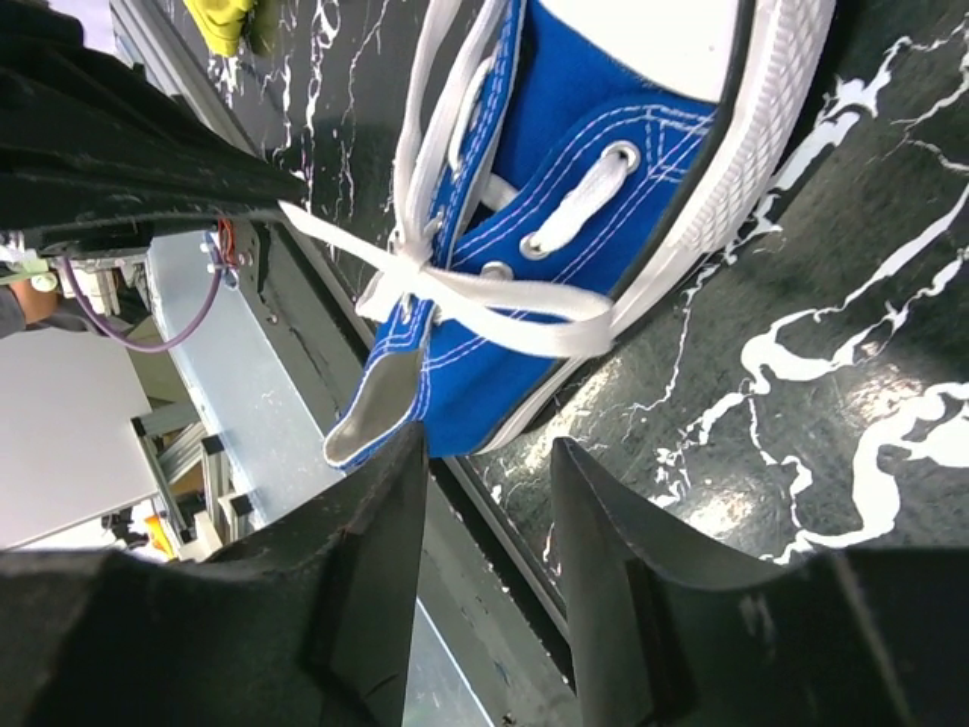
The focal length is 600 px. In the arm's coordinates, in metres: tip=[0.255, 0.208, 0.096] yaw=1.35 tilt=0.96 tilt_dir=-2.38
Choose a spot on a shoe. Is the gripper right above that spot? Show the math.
Shoe: pixel (586, 159)
Spot straight below the gripper: (683, 360)
Gap right in the picture ≈ -0.006 m
Gap up in the picture ≈ 0.066 m
Picture right, in the arm's axes = (cos(yaw), sin(yaw)) = (cos(1.35), sin(1.35)) = (0.219, 0.976)
Picture up, in the arm's axes = (-sin(yaw), cos(yaw)) = (-0.976, 0.219)
Move = gap right · picture right + gap up · picture up = -0.006 · (0.219, 0.976) + 0.066 · (-0.976, 0.219) = (-0.066, 0.009) m
Goal = tip + move = (0.255, 0.208) + (-0.066, 0.009) = (0.189, 0.217) m
Distance to move = √((-0.066)² + 0.009²) = 0.067 m
Lined up (within 0.02 m)? 0.067 ≥ 0.02, so no
